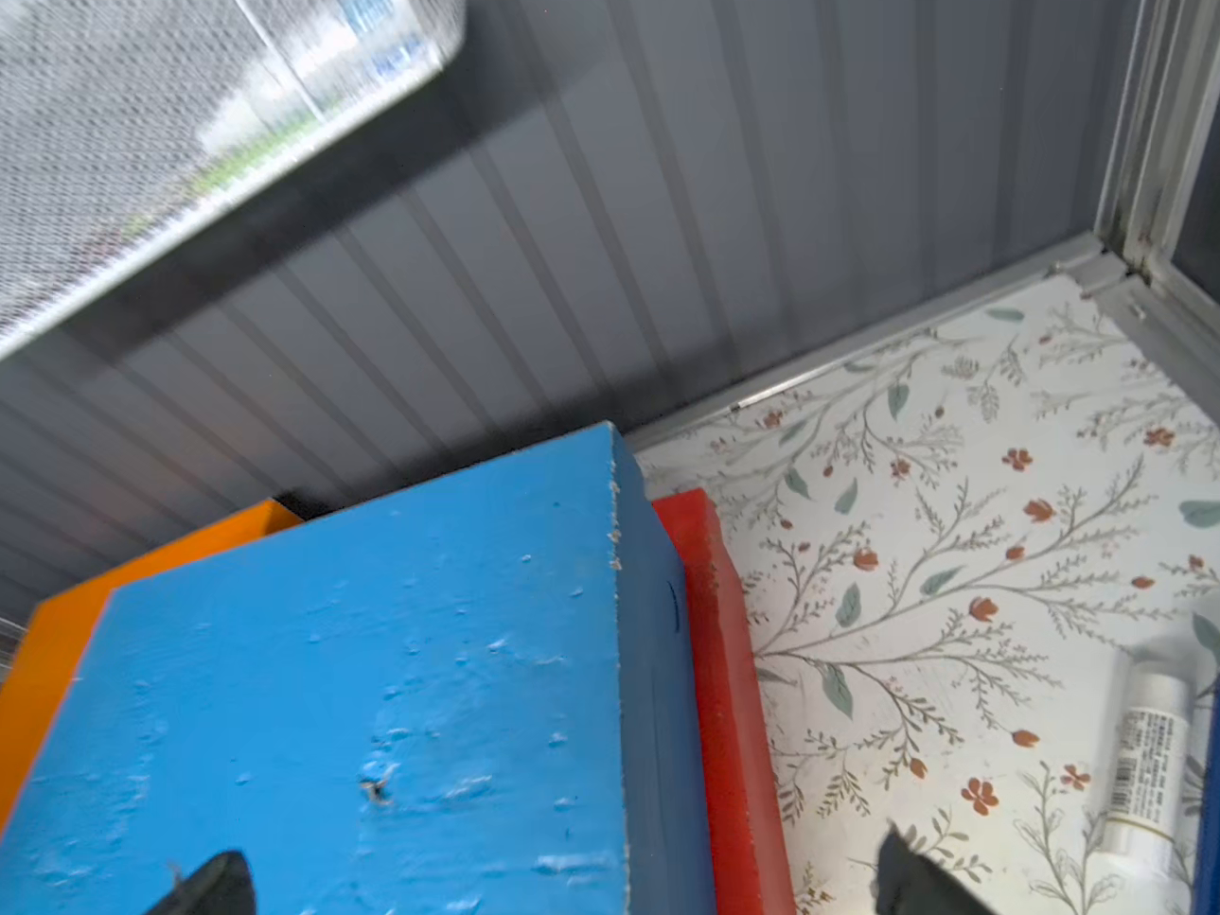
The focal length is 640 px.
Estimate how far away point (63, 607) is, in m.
0.66
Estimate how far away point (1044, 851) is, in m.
0.33
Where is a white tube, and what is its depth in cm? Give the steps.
Pixel: (1158, 701)
Edges: (1132, 869), (1168, 673)
Apparent size = √((1168 - 1132)² + (869 - 673)²) = 199 px
Real size ≈ 9.3 cm
Depth = focal length × real size / apparent size = 640 × 9.3 / 199 = 29.9 cm
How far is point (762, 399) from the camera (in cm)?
56.3
